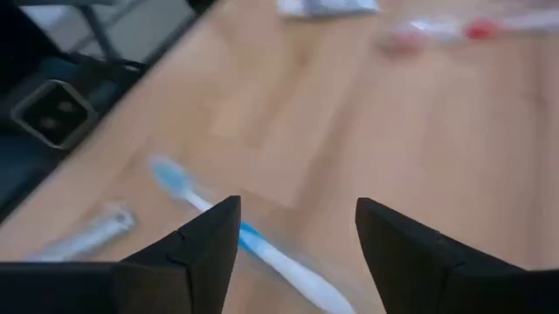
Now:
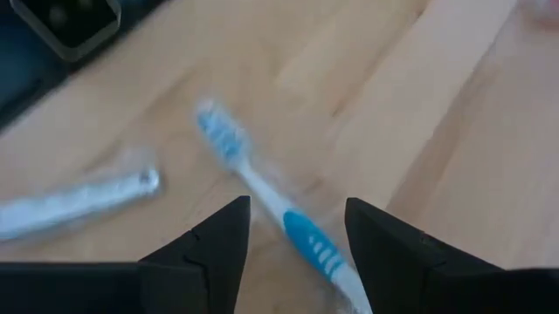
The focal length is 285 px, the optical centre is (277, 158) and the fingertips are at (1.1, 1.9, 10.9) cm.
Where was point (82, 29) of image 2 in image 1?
[66, 127]
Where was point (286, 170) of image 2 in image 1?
[221, 190]
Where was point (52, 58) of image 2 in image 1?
[48, 152]
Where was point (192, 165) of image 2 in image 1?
[154, 203]
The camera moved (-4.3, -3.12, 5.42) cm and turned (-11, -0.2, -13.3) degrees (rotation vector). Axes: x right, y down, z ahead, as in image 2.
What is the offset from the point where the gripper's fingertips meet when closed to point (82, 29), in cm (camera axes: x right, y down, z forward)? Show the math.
In image 1: (66, 127)
Lens distortion: small, but there's too little parallax to triangulate reliably
Estimated depth: about 16.6 cm
Right of the camera: about -11.5 cm
Down from the camera: about -7.6 cm
Offset = (right, down, depth) - fingertips = (-11.5, -7.6, 16.6) - (1.1, 1.9, 10.9) = (-12.6, -9.5, 5.7) cm
Between the fingers? no
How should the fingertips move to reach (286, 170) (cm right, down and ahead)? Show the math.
In image 1: (221, 190)
Lens distortion: small
With the camera's turn undone = (221, 190) rotated by (11, 0.2, 13.3) degrees = (222, 122)
Parallax in x = 222 - 286 = -64 px
Pixels from centre = 222 - 277 = -55 px
Depth = (focal length * move right - pixels from centre * move ahead) / parallax = (285 * (-4.3) - (-55) * 5.42) / (-64) = (-1225.5 - (-298.1)) / (-64) = -927.4 / (-64) = 14.5 cm
Right of the camera = (x - centre x) * depth / focal length = (286 - 277) * 14.5 / 285 = 0.5 cm
Down from the camera = (y - centre y) * depth / focal length = (170 - 158) * 14.5 / 285 = 0.6 cm
Offset = (right, down, depth) - fingertips = (0.5, 0.6, 14.5) - (1.1, 1.9, 10.9) = (-0.6, -1.3, 3.6) cm
Between the fingers? no
